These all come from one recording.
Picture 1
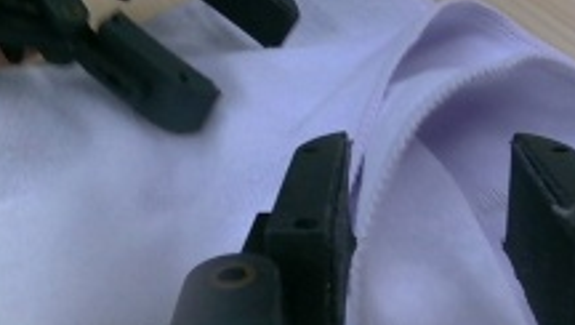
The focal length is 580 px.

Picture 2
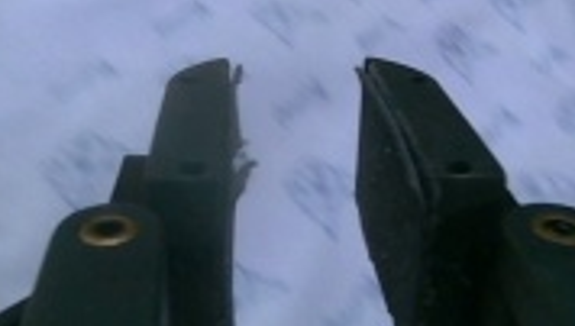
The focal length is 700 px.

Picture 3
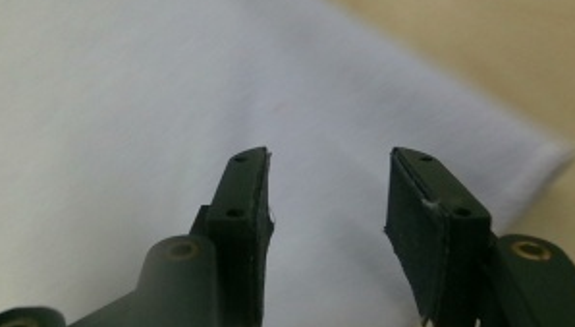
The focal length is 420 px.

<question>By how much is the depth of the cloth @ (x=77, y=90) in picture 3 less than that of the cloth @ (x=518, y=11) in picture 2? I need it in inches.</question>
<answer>3.7 in</answer>
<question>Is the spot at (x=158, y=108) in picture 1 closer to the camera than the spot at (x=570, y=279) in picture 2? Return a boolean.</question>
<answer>false</answer>
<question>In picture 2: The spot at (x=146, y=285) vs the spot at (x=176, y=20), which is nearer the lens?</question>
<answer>the spot at (x=146, y=285)</answer>
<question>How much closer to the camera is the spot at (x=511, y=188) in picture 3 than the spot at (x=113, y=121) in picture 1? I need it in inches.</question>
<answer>3.1 in</answer>
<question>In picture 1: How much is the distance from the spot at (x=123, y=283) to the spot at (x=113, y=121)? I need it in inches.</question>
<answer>2.6 in</answer>
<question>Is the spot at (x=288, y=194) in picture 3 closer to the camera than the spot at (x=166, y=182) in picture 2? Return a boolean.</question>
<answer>false</answer>
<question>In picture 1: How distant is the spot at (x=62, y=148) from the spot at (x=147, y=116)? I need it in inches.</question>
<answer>1.4 in</answer>
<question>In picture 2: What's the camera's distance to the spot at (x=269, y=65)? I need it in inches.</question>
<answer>10.7 in</answer>
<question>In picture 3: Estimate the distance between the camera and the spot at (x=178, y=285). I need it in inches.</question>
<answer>2.5 in</answer>
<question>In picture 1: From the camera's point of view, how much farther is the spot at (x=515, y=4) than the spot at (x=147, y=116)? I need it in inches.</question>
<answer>1.3 in</answer>
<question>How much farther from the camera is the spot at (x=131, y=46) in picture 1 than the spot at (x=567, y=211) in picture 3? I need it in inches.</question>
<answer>1.8 in</answer>
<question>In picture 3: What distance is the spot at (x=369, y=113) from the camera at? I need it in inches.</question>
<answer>7.5 in</answer>
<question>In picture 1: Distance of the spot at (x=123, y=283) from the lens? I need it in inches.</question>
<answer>7.9 in</answer>
